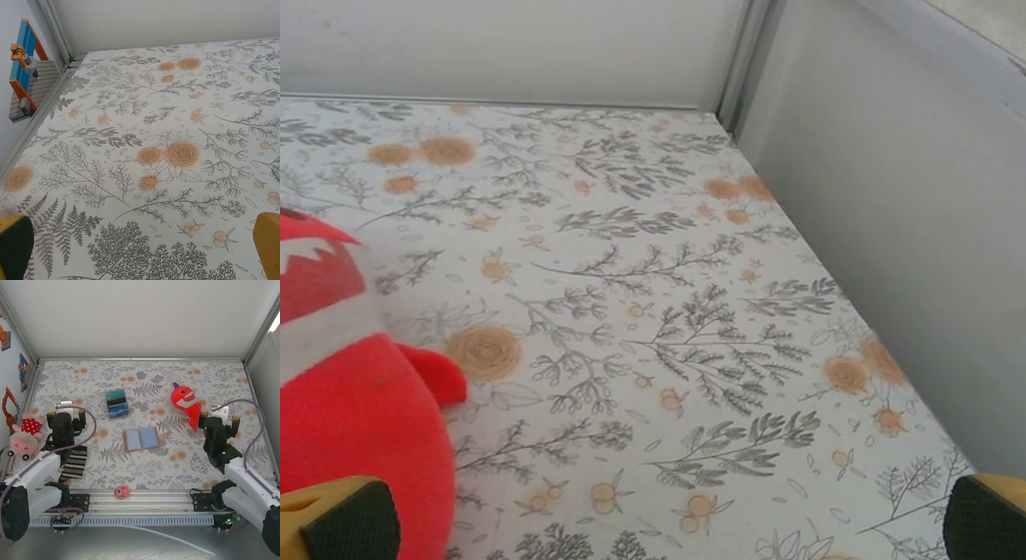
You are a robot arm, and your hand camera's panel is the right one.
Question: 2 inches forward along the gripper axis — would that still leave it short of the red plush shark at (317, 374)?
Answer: yes

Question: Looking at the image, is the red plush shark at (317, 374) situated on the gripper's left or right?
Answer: left

